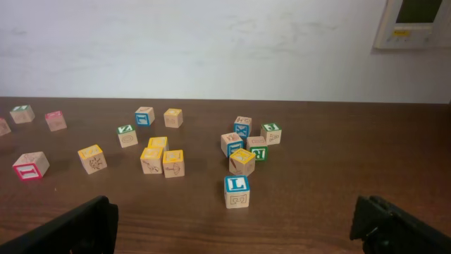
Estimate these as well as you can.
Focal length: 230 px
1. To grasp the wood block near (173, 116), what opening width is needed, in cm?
3.7
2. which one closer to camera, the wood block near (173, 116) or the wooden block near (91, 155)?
wooden block
